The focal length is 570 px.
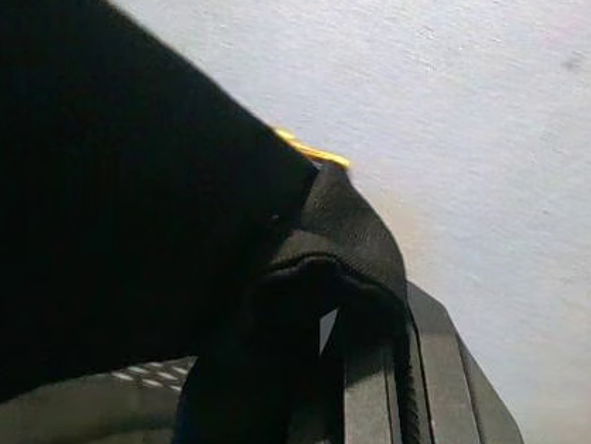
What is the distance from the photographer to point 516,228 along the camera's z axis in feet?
1.521

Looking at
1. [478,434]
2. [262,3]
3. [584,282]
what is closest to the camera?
[478,434]

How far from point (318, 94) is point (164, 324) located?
18.79 inches

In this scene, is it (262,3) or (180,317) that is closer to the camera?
(180,317)

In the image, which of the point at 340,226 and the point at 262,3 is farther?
the point at 262,3

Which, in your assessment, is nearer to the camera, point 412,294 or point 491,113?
point 412,294

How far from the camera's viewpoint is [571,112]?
455 mm

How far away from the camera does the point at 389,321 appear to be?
7.7cm

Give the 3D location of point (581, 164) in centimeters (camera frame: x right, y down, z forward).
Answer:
(23.0, -4.6, 44.9)

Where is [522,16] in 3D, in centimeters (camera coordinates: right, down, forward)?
(19.1, -17.3, 47.1)

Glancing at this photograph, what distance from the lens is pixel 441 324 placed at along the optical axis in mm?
81

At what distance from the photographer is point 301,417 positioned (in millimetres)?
71

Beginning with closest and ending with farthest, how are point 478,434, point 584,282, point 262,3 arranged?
1. point 478,434
2. point 584,282
3. point 262,3

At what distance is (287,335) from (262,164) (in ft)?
0.074

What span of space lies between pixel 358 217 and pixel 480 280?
0.410 meters

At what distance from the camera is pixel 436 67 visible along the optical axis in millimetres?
496

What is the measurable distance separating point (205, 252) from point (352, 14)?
1.622 ft

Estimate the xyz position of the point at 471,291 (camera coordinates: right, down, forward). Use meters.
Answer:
(0.147, 0.058, 0.471)

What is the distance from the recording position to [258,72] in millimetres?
545

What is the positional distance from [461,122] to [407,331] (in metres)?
0.442

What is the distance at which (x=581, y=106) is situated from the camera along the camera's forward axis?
45.3 centimetres

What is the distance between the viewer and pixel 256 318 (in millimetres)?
74
